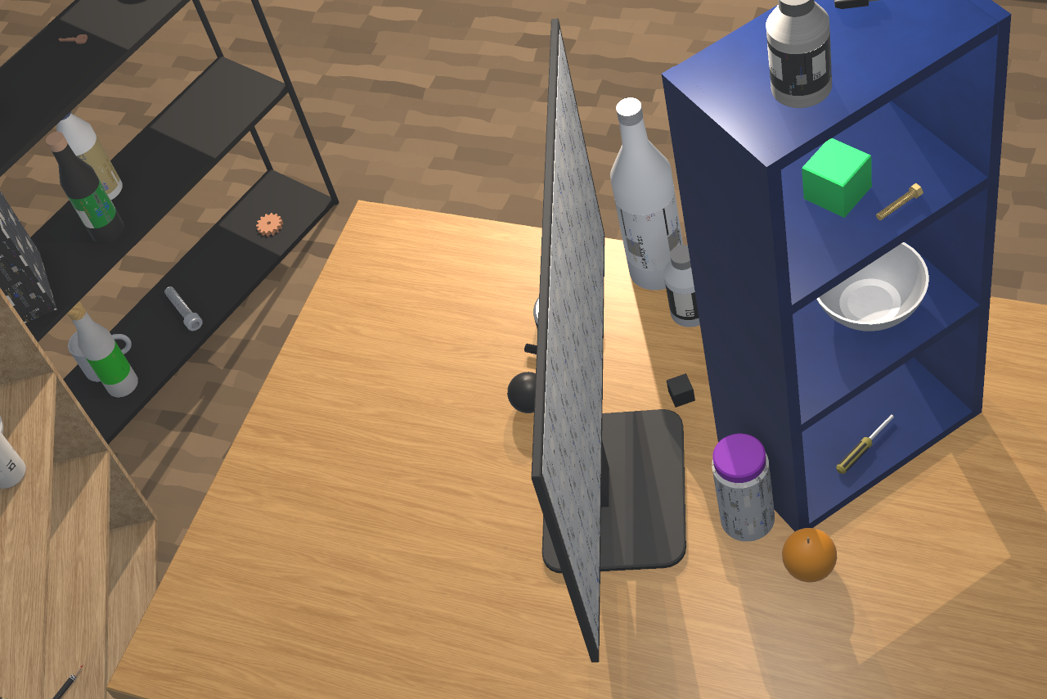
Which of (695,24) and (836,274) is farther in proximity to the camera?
(695,24)

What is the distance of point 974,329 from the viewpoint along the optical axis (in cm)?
182.1

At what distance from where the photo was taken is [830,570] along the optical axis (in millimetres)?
1834

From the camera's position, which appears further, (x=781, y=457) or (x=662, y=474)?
(x=662, y=474)

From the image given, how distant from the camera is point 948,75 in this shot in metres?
1.579

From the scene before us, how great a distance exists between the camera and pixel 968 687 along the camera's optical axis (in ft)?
5.751

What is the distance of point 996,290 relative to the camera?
2.839 metres

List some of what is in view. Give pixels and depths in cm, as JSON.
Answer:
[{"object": "bolt", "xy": [900, 201], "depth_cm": 160.8}, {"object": "monitor", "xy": [577, 394], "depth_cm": 168.2}]

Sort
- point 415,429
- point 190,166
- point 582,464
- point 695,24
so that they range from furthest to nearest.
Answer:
point 695,24 > point 190,166 > point 415,429 > point 582,464

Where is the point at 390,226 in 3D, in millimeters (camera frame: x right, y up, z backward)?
(-187, 173, -2307)

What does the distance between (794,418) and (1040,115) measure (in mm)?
1594

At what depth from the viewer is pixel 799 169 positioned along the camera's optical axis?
5.474ft

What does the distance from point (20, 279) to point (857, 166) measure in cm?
158.7

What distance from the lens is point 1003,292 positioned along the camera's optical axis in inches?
111.61

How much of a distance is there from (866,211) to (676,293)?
46.7 cm

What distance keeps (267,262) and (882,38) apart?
1.892 meters

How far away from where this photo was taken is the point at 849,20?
149.2 centimetres

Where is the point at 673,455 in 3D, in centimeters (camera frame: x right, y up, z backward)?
(18.2, -12.8, -198.3)
